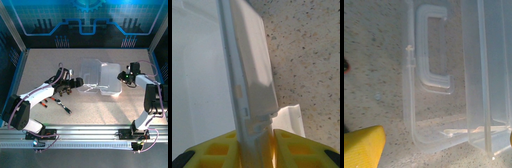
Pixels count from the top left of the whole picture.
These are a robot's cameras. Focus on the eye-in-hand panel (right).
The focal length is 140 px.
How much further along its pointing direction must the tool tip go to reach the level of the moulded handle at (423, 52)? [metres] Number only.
0.137
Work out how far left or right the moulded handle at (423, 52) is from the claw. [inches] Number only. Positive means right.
-1.4
